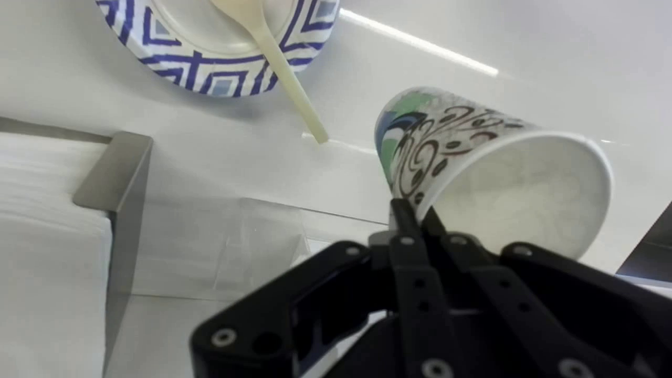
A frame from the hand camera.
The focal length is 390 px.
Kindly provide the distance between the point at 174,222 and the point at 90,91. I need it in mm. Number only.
124

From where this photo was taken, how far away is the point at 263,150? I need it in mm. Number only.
331

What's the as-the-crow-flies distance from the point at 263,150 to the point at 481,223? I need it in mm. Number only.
196

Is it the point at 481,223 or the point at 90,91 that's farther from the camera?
point at 90,91

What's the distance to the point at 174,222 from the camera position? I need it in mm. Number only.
344

